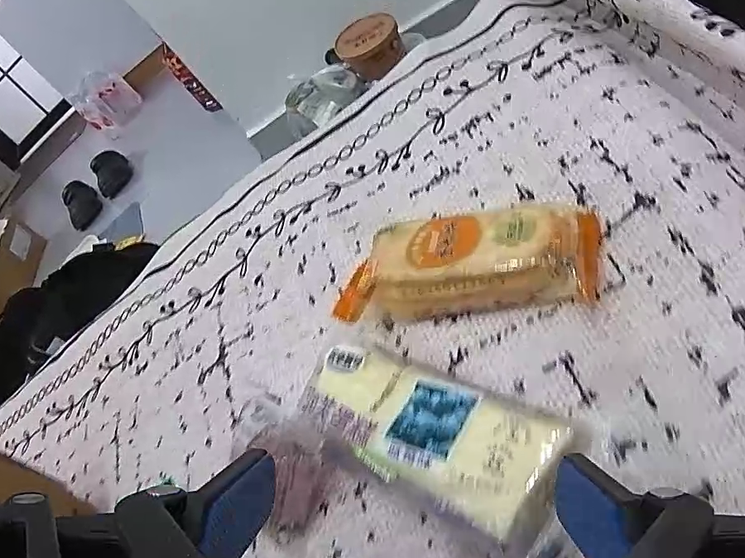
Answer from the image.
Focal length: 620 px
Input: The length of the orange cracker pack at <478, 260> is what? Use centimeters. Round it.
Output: I'd guess 10cm.
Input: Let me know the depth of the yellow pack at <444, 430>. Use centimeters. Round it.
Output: It's roughly 19cm from the lens.
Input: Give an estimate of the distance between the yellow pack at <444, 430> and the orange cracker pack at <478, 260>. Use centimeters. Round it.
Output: Just about 6cm.
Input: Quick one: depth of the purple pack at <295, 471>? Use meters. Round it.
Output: 0.22m.
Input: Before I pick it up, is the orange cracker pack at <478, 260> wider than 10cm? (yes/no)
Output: no
